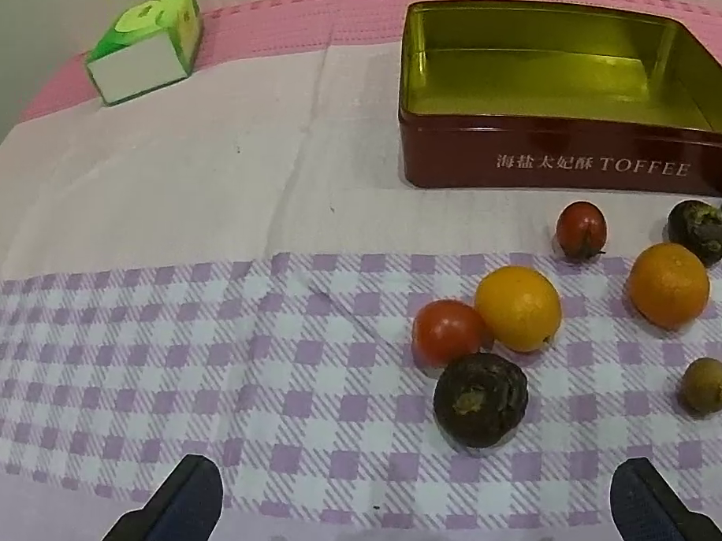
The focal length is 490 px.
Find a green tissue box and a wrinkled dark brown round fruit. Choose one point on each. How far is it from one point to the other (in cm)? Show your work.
Green tissue box: pixel (147, 49), depth ≈ 36.2 cm
Wrinkled dark brown round fruit: pixel (481, 390), depth ≈ 20.5 cm
Offset in the image plane ≈ 41.1 cm
Depth offset = 36.2 - 20.5 = 15.7 cm
Straight-line distance = sqrt(offset in the image plane^2 + depth offset^2) = sqrt(41.1^2 + 15.7^2) = 44.0 cm
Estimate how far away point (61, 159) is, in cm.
36.3
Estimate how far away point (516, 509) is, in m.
0.206
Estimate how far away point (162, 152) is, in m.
0.345
